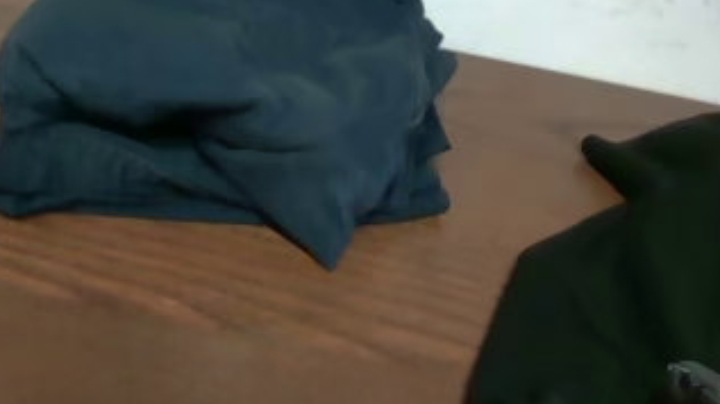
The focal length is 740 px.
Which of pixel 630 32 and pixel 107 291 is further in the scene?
pixel 630 32

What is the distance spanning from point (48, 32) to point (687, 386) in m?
0.320

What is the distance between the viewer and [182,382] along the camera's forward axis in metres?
0.292

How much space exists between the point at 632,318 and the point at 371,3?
23.6 centimetres

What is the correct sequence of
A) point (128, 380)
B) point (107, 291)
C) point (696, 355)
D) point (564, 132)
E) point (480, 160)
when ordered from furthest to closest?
point (564, 132) > point (480, 160) > point (696, 355) > point (107, 291) > point (128, 380)

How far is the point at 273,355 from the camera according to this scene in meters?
0.313

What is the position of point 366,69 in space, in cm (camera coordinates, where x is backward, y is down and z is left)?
(-38.4, -7.0, -0.3)

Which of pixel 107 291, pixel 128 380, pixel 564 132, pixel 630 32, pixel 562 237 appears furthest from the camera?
pixel 630 32

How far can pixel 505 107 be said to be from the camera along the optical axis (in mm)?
546

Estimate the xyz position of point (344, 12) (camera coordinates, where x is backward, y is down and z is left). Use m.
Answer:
(-0.444, -0.116, 0.010)

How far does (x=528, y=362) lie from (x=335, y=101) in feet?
0.489

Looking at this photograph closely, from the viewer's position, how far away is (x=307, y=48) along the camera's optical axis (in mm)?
397

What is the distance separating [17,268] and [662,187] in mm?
366

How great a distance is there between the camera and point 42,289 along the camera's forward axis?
12.24 inches

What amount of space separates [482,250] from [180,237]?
16.0 centimetres

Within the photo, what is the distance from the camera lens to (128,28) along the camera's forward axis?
34.3 cm

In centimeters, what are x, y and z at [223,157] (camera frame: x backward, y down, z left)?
(-35.0, -2.1, 6.6)

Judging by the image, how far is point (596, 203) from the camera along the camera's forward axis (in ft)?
1.535

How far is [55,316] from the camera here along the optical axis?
0.302 metres

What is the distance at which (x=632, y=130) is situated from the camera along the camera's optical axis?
0.563m

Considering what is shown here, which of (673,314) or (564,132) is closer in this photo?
(673,314)

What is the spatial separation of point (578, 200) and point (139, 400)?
0.295 meters

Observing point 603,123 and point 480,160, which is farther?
point 603,123
